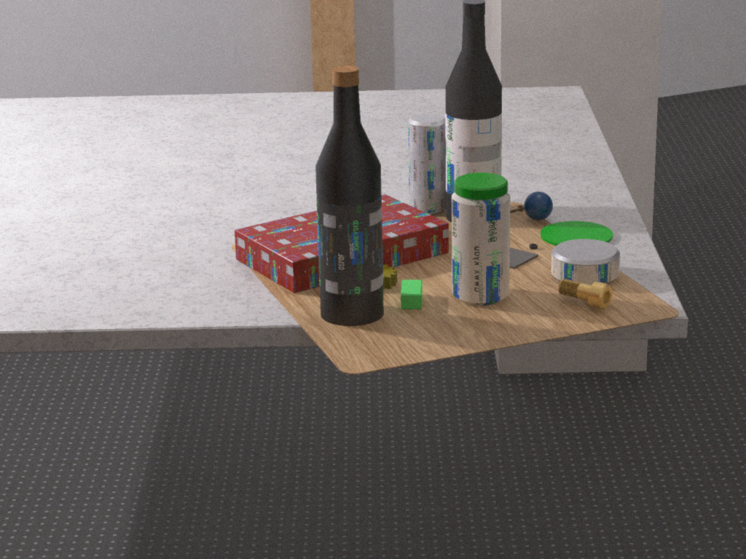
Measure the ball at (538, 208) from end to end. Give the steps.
Actual size: about 3.9 cm
Edge pixels: (538, 191), (538, 220)
Size in the image = 220 - 191 = 29 px
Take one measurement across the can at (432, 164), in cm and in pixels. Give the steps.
Actual size: about 5.0 cm
Edge pixels: (409, 164), (445, 164)
Size in the image = 445 - 409 = 36 px
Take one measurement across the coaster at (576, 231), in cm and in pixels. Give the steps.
Actual size: about 9.6 cm
Edge pixels: (540, 234), (611, 230)
Size in the image = sqrt((611 - 540)^2 + (234 - 230)^2) = 71 px
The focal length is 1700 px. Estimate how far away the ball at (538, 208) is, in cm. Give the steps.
Distance = focal length * actual size / size in the image = 1700 * 3.9 / 29 = 228.6 cm
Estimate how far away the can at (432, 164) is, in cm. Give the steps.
Distance = focal length * actual size / size in the image = 1700 * 5.0 / 36 = 236.1 cm
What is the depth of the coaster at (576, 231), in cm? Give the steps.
Distance = focal length * actual size / size in the image = 1700 * 9.6 / 71 = 229.9 cm
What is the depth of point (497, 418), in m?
3.338
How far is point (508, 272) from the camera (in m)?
2.057
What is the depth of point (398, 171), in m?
2.554
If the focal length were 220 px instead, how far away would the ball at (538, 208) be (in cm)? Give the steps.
Distance = focal length * actual size / size in the image = 220 * 3.9 / 29 = 29.6 cm
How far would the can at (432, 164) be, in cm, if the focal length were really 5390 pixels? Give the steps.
Distance = focal length * actual size / size in the image = 5390 * 5.0 / 36 = 748.6 cm
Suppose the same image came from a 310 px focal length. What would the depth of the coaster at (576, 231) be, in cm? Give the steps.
Distance = focal length * actual size / size in the image = 310 * 9.6 / 71 = 41.9 cm
